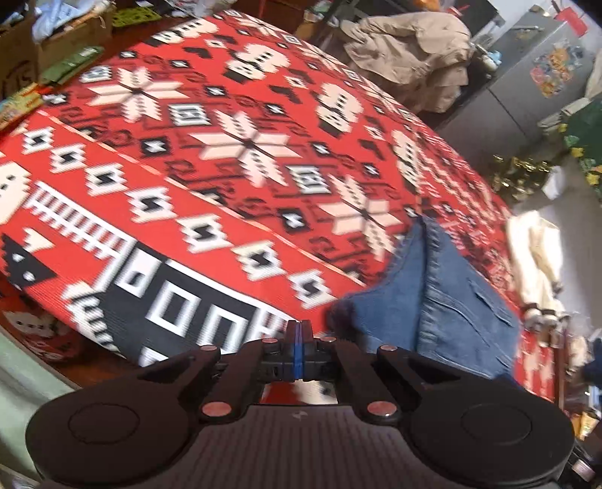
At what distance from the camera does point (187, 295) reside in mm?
166

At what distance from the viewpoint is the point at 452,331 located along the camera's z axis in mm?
226

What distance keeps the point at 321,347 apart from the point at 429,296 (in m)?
0.171

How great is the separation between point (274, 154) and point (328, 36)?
1566 millimetres

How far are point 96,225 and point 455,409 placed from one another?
0.207 metres

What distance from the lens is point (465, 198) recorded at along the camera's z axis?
0.436 meters

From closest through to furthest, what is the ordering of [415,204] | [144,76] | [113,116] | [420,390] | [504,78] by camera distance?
[420,390] < [113,116] < [144,76] < [415,204] < [504,78]

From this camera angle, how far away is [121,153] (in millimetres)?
175

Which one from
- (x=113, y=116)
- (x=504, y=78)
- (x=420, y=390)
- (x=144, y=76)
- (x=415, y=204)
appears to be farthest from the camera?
(x=504, y=78)

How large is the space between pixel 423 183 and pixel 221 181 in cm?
29.5

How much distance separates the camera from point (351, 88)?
15.54 inches

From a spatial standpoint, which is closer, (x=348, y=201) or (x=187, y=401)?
(x=187, y=401)

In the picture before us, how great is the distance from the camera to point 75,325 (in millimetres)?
123

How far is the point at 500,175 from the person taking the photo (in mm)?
1310

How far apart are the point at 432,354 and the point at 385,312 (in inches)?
2.57

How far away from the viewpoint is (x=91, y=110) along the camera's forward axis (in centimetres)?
17.2

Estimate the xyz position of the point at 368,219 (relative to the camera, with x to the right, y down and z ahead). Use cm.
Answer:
(6.8, -4.3, 27.2)

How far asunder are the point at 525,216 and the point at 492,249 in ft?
0.629

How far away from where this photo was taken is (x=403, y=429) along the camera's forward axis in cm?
5.3

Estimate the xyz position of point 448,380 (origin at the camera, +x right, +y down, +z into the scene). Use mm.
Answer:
(45, 35, 71)

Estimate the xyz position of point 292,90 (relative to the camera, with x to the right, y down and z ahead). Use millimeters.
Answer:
(-10, -220, 310)

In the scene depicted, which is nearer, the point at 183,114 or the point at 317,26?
the point at 183,114

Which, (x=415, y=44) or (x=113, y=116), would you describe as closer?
(x=113, y=116)
